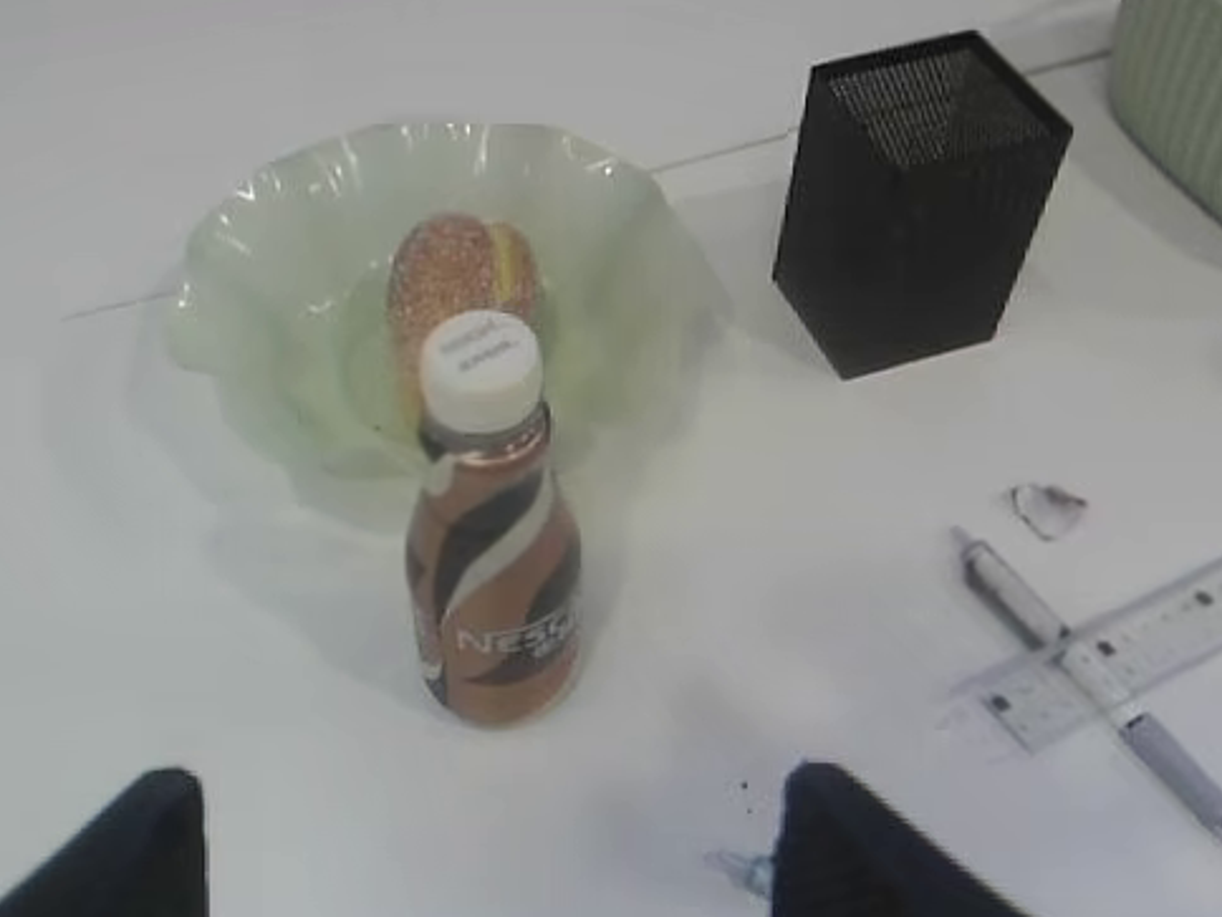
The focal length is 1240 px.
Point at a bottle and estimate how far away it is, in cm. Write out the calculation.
Pixel: (496, 549)
Endpoints: (412, 517), (571, 517)
Apparent size = 571 - 412 = 159 px
Actual size ≈ 4.8 cm
Depth = focal length * actual size / apparent size = 1240 * 4.8 / 159 = 37.4 cm
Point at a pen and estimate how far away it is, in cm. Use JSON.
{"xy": [996, 582], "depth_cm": 45.9}
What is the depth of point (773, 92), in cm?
66.2
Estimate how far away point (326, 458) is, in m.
0.494
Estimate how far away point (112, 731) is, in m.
0.449
